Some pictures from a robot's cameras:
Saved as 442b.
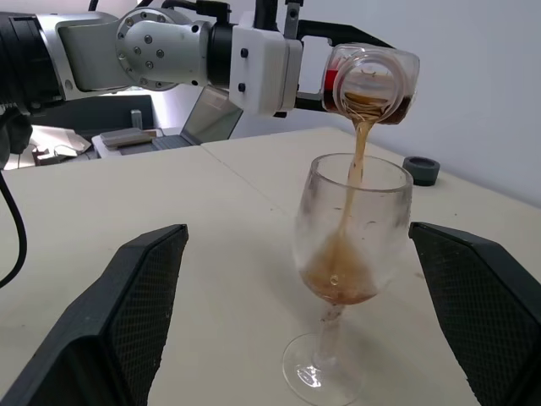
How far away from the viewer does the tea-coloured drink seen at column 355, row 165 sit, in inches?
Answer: 8.3
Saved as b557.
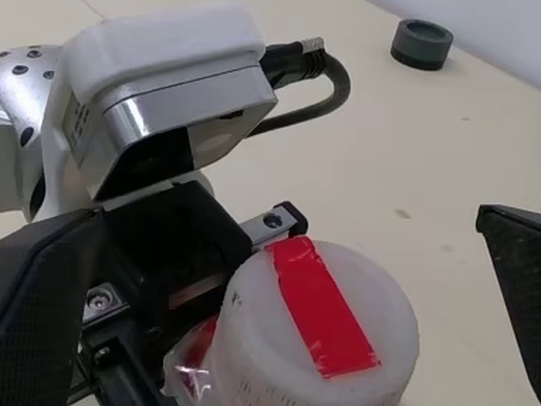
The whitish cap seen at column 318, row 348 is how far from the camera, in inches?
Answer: 4.0
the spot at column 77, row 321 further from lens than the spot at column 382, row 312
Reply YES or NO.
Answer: NO
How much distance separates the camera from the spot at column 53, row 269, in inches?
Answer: 3.0
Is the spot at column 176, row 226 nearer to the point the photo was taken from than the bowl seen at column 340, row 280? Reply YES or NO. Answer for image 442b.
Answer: YES
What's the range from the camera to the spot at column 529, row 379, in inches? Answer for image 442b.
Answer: 2.3
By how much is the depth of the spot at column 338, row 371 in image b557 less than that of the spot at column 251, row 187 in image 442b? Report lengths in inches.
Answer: 17.8
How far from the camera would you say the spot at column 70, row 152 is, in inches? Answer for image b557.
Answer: 5.4
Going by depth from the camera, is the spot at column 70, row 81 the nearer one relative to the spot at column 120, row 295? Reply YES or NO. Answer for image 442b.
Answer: NO
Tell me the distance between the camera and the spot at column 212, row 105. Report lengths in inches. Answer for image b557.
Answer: 4.7
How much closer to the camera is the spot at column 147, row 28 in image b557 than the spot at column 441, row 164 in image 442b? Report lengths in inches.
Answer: 21.0
